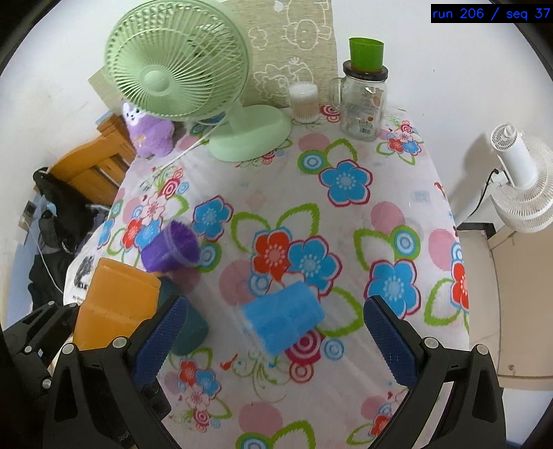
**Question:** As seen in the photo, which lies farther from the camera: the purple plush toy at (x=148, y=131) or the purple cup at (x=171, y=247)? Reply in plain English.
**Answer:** The purple plush toy is the more distant one.

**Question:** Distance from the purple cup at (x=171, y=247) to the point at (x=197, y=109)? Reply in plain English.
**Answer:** They're about 19.1 centimeters apart.

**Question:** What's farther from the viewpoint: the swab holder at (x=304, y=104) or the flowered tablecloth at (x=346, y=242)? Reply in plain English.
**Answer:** The swab holder is further.

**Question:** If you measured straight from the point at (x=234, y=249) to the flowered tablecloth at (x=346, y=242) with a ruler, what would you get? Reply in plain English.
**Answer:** It comes to 15.7 centimeters.

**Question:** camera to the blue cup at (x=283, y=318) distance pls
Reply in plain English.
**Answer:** Roughly 19.4 centimeters from the viewpoint.

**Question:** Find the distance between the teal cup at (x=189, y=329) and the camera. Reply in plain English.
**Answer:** The depth is 21.8 centimeters.

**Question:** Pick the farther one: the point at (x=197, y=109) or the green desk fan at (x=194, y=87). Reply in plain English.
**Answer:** My answer is the point at (x=197, y=109).

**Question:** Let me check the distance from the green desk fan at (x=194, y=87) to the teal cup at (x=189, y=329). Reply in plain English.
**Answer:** Around 28.9 centimeters, point to point.

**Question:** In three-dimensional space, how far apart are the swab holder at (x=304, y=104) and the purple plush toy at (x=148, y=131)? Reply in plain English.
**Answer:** Straight line: 34.6 centimeters.

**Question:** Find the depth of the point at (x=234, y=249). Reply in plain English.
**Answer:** Roughly 30.2 centimeters.

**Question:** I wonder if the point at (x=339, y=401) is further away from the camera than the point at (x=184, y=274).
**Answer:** no

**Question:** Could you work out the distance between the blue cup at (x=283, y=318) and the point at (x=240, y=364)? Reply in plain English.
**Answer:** My estimate is 10.7 centimeters.

